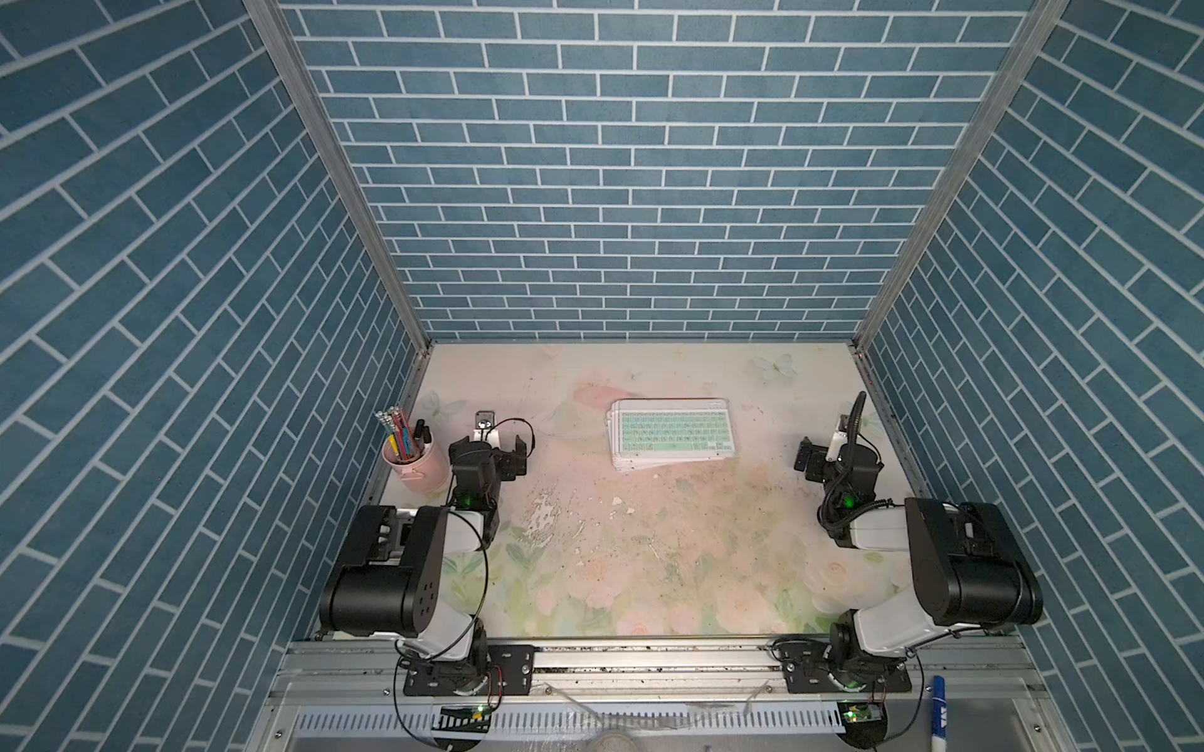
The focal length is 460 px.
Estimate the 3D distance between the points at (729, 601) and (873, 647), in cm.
25.4
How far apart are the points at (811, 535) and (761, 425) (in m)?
0.270
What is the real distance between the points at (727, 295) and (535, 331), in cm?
51.4
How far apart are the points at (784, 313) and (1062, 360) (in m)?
0.584
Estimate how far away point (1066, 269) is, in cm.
69.7
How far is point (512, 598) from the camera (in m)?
0.827
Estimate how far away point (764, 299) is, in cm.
117.1
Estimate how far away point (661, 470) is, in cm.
99.3
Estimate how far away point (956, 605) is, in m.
0.456
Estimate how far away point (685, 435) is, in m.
1.010
